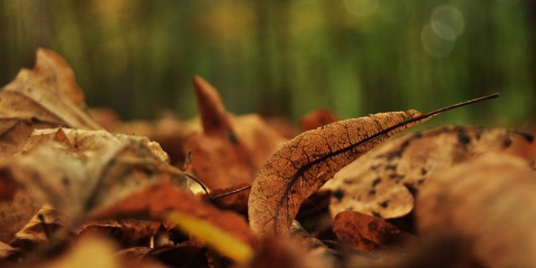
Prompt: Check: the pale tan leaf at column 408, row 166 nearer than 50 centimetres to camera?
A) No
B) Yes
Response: B)

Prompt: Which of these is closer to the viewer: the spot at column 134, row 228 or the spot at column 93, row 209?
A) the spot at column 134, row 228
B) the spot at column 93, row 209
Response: B)

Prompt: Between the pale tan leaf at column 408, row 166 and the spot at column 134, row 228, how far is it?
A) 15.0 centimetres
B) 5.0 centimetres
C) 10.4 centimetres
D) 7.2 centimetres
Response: C)

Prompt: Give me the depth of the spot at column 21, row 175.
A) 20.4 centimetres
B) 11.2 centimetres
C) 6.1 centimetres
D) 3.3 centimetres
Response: A)

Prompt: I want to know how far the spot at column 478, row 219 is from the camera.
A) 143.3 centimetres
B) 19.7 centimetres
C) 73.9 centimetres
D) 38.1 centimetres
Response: B)

